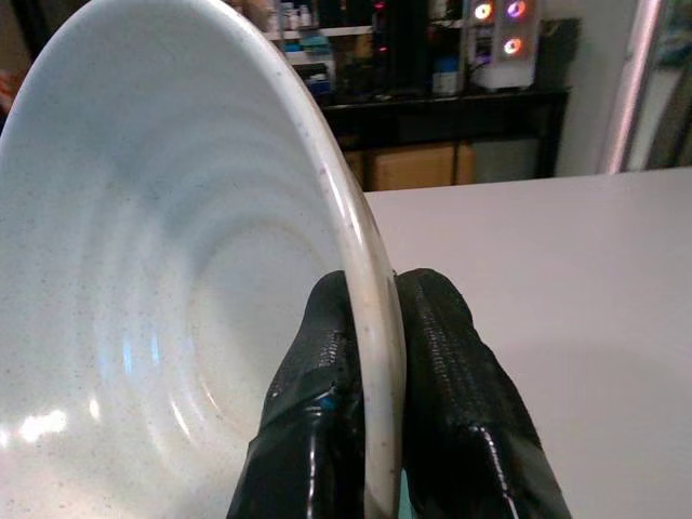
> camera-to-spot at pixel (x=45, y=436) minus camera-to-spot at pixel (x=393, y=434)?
Approximately 8.2 centimeters
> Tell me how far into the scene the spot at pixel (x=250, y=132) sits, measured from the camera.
Approximately 11.1 centimeters
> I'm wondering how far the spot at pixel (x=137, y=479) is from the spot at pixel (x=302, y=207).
Approximately 10.0 centimeters
